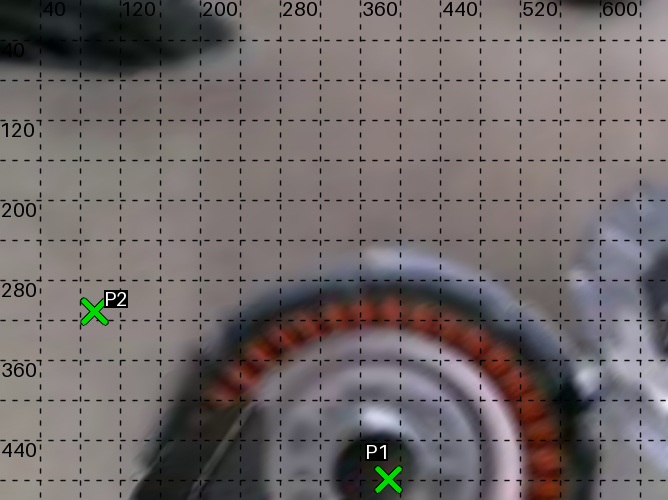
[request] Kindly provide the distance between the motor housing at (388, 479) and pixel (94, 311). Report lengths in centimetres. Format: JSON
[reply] {"value_cm": 8.9}
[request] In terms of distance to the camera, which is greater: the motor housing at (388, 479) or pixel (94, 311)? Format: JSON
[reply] {"value": "pixel (94, 311)"}
